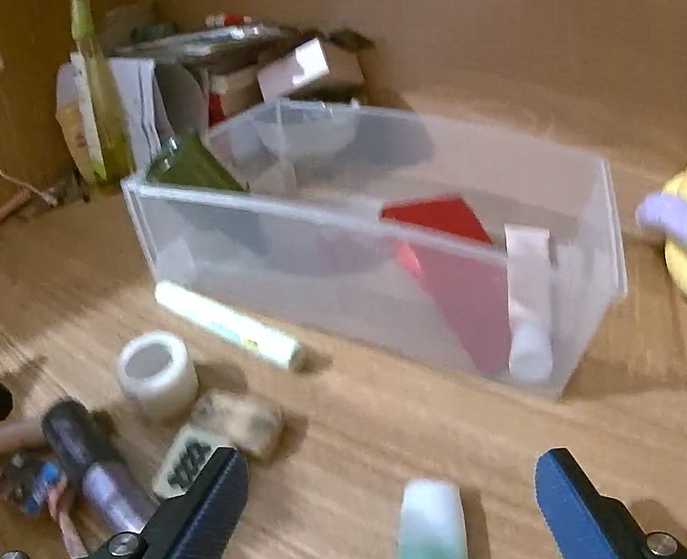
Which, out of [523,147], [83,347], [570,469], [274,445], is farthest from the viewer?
[523,147]

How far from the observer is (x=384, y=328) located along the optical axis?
208 mm

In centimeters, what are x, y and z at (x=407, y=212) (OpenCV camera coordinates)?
(4.0, -4.3, 27.4)

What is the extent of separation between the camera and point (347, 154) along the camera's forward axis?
334 millimetres

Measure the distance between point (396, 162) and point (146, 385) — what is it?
233 mm

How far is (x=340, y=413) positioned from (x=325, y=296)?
0.06 metres

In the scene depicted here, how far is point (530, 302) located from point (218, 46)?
1.043ft

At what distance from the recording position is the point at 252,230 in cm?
20.5

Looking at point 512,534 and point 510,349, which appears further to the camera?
point 510,349

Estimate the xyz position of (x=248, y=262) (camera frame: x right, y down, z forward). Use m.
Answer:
(-0.049, -0.010, 0.223)

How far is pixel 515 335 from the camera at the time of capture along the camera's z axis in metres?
0.17

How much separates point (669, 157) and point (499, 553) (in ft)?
1.12

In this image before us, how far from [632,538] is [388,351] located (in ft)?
0.54

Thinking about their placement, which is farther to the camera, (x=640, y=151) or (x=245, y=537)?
(x=640, y=151)

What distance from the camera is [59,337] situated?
24.3 cm

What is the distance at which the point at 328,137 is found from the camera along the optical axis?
1.093 feet

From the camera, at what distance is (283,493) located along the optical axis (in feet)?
0.52

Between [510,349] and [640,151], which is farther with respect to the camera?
[640,151]

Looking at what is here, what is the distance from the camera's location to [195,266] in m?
0.24

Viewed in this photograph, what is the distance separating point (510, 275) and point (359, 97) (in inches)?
11.24

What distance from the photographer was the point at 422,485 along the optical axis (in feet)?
0.48

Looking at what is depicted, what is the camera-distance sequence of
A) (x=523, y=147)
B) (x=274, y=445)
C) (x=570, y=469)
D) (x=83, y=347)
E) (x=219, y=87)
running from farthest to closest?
(x=219, y=87), (x=523, y=147), (x=83, y=347), (x=274, y=445), (x=570, y=469)

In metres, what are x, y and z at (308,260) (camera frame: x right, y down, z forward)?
(-0.016, -0.009, 0.202)
